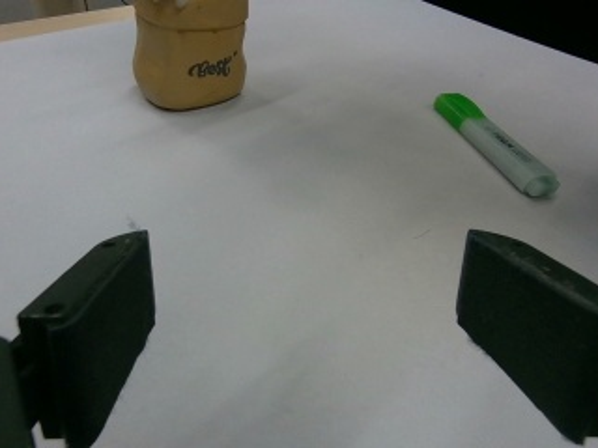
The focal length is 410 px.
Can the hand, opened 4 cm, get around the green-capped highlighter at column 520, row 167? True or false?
true

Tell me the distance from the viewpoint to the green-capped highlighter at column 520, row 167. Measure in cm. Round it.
27

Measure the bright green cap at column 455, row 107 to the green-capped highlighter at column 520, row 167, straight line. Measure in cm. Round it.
8

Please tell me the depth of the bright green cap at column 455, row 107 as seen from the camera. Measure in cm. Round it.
32

